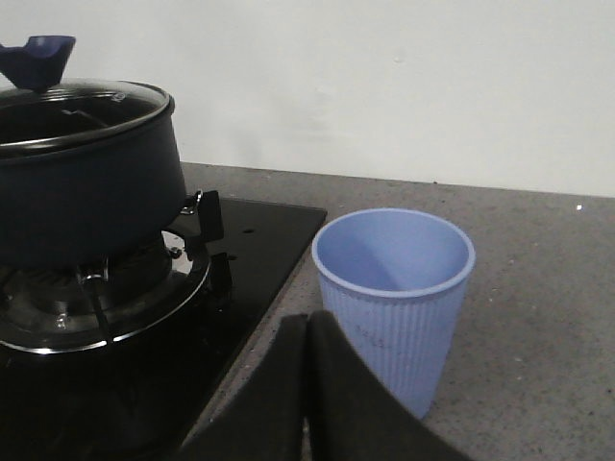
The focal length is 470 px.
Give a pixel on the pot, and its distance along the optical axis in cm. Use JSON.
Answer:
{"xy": [86, 193], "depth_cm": 29.8}

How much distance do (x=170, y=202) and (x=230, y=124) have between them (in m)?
0.263

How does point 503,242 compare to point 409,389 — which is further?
point 503,242

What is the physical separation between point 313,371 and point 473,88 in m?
0.460

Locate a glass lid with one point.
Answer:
[77,105]

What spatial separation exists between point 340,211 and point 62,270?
26.9cm

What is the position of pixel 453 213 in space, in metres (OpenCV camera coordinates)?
(0.145, -0.007, 0.483)

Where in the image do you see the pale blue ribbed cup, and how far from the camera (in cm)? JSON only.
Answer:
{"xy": [395, 297], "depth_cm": 20.9}

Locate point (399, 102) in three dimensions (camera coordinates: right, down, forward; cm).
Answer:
(9.6, -13.0, 51.6)

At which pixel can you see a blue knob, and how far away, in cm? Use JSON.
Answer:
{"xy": [37, 57], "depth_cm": 31.7}

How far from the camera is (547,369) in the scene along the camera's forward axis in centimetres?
30.3

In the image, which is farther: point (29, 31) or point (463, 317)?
point (29, 31)

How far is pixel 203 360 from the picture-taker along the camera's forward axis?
0.321 metres

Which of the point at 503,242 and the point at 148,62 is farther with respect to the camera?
the point at 148,62

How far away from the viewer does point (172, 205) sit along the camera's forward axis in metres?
0.363

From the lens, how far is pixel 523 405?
0.919 feet

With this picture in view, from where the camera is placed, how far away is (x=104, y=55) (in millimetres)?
603

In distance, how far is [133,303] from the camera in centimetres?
36.1

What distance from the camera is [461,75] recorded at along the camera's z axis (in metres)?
0.481

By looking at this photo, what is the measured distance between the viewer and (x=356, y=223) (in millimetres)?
283

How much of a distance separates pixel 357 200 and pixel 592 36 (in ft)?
0.869
